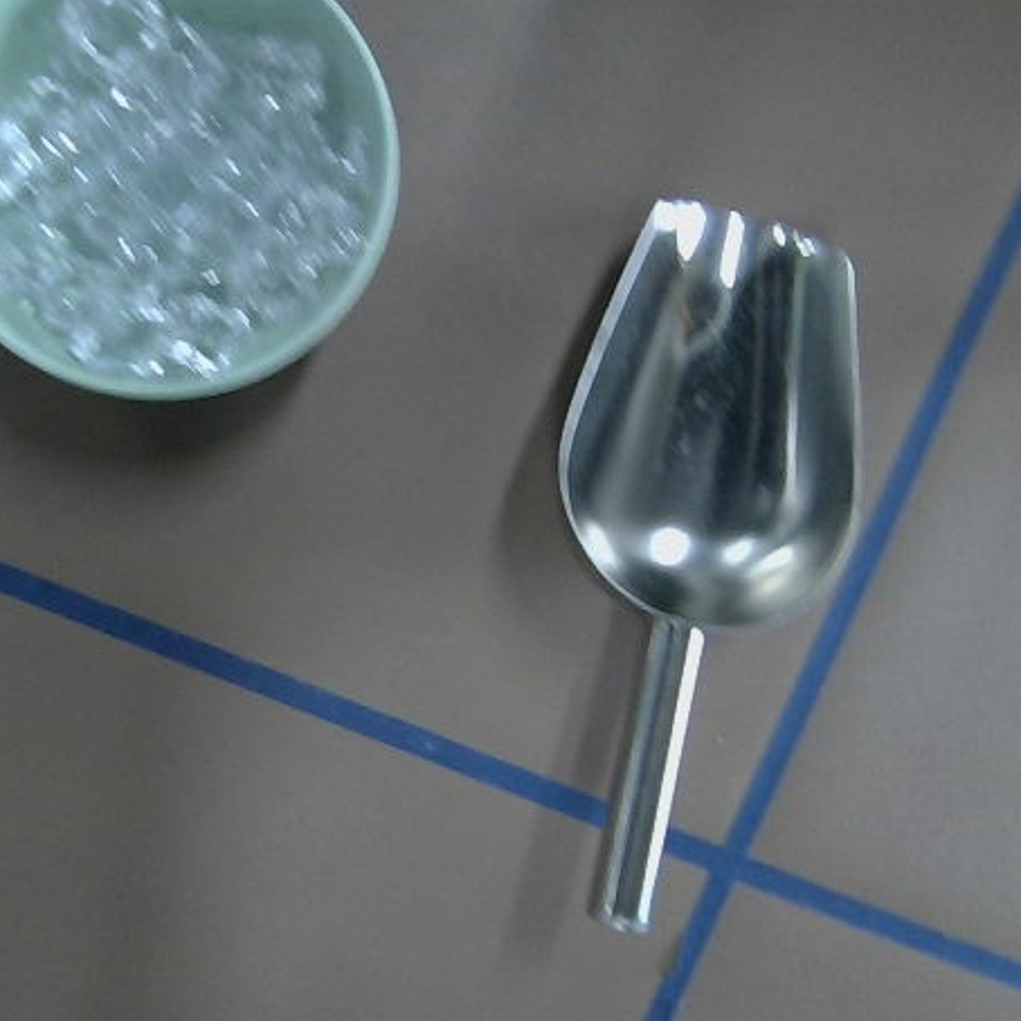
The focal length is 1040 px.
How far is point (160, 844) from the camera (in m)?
0.357
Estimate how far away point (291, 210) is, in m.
0.317
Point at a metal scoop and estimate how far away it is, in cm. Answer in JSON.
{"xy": [709, 462], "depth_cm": 33.6}
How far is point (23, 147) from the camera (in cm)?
30.8
